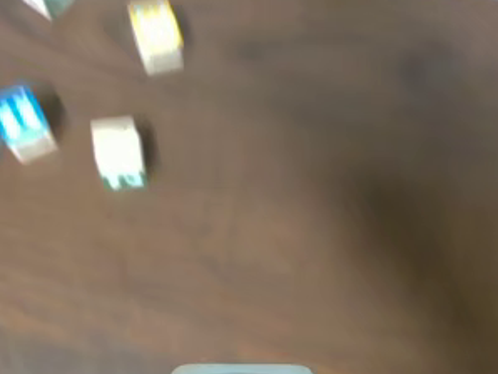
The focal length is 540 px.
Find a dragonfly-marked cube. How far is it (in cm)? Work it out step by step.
Location: (116, 137)
Endpoints: (96, 156), (141, 150)
Size in pixels = sqrt((141 - 96)^2 + (156 - 150)^2) = 45 px
Actual size ≈ 3.0 cm
Distance = focal length * actual size / size in pixels = 540 * 3.0 / 45 = 36.0 cm
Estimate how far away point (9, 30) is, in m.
0.42
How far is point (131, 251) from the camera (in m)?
0.38
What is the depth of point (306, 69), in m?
0.43
